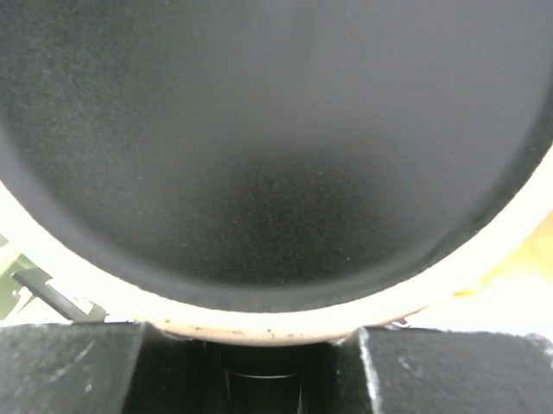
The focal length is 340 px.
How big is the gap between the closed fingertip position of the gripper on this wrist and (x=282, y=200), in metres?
0.081

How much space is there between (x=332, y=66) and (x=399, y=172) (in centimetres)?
2.6

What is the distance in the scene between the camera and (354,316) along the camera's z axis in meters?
0.063

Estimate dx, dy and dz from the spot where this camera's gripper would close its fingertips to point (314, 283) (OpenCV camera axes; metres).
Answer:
(0.011, -0.006, -0.085)

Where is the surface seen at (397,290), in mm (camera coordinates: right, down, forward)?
(24, 16, 67)

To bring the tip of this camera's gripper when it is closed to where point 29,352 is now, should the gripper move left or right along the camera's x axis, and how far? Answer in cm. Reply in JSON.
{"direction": "left", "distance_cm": 2.0}

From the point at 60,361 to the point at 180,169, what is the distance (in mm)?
47

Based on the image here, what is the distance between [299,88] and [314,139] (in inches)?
0.44

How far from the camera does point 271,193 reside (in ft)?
0.234

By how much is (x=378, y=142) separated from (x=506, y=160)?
2.7cm

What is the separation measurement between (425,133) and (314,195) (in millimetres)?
26

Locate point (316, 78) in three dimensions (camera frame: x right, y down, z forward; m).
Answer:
(0.008, -0.028, 0.071)

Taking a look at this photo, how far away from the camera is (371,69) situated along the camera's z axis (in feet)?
0.228

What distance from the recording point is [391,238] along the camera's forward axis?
70 mm

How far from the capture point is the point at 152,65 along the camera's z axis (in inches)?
2.87

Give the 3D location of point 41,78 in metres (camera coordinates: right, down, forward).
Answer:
(-0.051, -0.028, 0.072)

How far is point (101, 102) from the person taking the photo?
2.87 inches

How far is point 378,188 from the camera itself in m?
0.071

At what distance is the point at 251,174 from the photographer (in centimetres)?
7.2

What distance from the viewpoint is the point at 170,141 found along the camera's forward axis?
73mm
